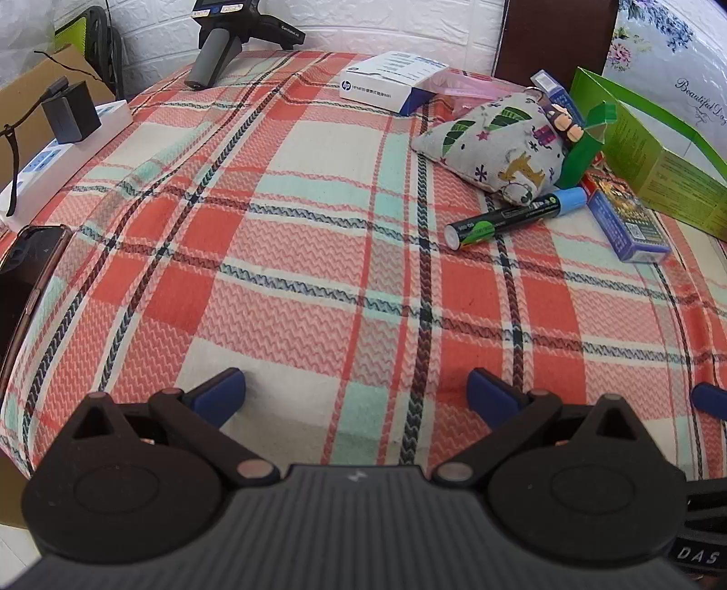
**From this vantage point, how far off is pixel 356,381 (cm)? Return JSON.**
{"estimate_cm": 13.7}

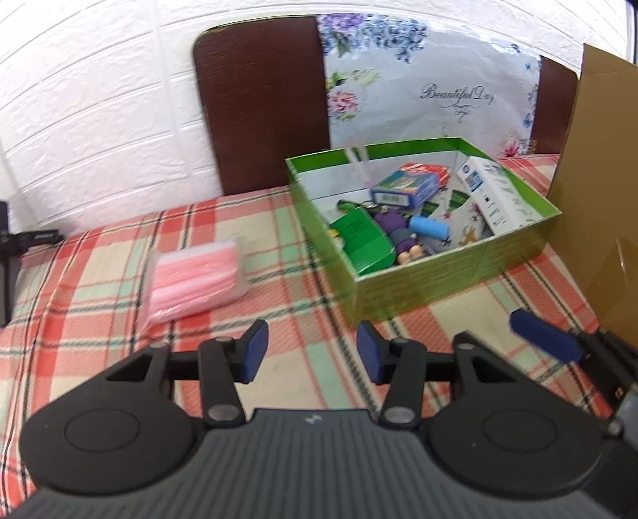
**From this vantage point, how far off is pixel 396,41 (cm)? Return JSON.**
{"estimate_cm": 32.2}

